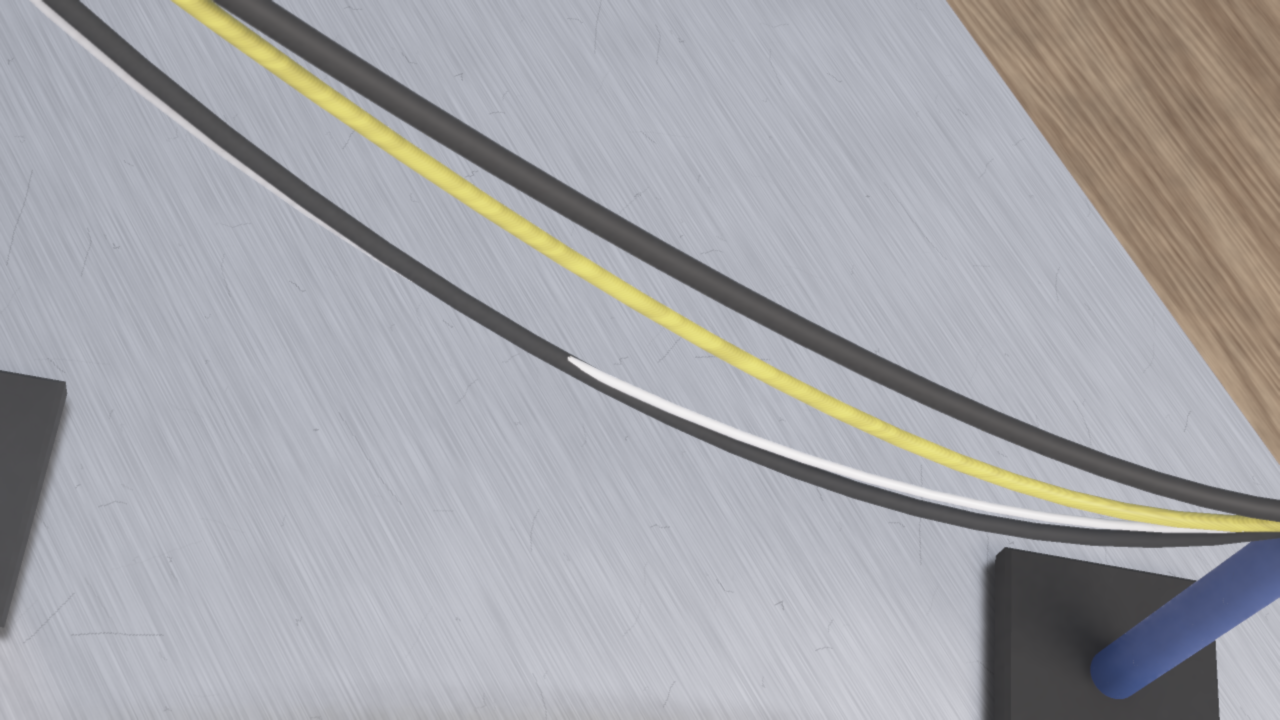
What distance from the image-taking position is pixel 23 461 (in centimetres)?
71.0

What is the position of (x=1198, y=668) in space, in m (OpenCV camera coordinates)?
(0.232, 0.128, 0.775)

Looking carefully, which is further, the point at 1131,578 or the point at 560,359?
the point at 1131,578

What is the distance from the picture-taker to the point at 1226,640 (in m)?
0.801

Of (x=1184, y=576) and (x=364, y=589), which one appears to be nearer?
(x=364, y=589)

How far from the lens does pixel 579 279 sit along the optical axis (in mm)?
814

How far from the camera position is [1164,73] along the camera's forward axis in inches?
83.46

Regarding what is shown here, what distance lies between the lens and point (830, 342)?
54.1 cm

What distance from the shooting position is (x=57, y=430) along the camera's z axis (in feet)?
2.408

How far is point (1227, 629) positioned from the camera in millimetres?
684

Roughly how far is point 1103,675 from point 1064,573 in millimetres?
48

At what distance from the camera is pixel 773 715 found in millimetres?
743

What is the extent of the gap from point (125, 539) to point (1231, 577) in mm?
412

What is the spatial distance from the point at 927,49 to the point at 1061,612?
29.4 cm

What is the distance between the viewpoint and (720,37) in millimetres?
890

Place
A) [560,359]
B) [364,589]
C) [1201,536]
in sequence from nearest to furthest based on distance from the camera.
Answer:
[560,359] < [1201,536] < [364,589]

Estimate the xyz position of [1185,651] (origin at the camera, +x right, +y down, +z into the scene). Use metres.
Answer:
(0.206, 0.110, 0.707)

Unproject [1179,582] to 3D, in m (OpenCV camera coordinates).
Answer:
(0.229, 0.094, 0.792)

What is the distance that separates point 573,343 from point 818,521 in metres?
0.129

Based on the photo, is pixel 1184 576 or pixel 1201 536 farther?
pixel 1184 576

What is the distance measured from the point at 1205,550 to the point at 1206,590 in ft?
0.488

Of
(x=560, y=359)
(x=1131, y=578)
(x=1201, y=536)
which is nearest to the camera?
(x=560, y=359)

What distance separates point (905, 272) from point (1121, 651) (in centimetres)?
20.4
